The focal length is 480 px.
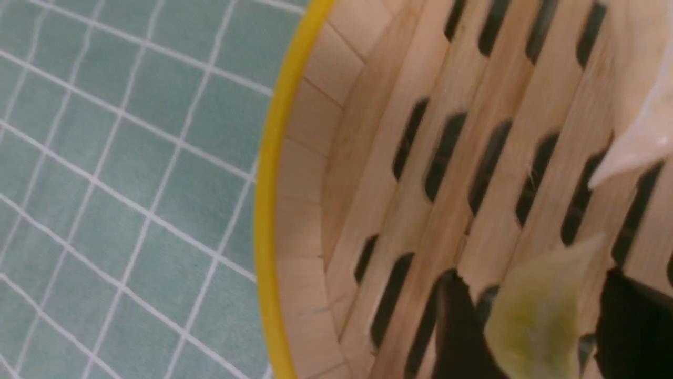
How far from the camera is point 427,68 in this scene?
155 mm

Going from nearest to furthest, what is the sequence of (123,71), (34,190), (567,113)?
(567,113) → (123,71) → (34,190)

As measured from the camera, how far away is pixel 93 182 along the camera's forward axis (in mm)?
259

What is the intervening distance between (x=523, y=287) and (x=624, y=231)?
3.0 centimetres

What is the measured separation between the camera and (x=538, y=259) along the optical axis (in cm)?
13.4

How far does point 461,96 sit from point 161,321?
175 mm

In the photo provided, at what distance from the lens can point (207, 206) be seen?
224 mm

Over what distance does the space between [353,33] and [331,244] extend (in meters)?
0.068

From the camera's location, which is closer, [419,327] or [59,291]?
[419,327]

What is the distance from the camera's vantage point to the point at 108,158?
256 mm

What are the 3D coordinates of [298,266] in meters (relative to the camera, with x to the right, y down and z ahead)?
(-0.015, 0.021, 0.149)

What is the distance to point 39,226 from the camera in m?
0.276

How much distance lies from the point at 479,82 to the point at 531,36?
0.020m

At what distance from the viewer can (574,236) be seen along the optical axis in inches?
5.17

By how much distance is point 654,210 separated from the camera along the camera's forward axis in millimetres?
124

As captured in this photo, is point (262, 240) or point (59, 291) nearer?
point (262, 240)

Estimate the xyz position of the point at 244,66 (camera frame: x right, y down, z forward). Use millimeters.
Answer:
(-47, -61, 221)

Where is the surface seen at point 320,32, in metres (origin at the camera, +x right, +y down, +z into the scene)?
(-0.007, -0.047, 0.135)

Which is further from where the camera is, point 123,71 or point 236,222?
point 123,71

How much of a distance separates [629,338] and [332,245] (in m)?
0.091

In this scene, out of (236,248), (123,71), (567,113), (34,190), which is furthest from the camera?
(34,190)

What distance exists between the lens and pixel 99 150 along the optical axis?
0.259 meters

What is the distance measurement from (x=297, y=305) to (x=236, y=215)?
83 millimetres
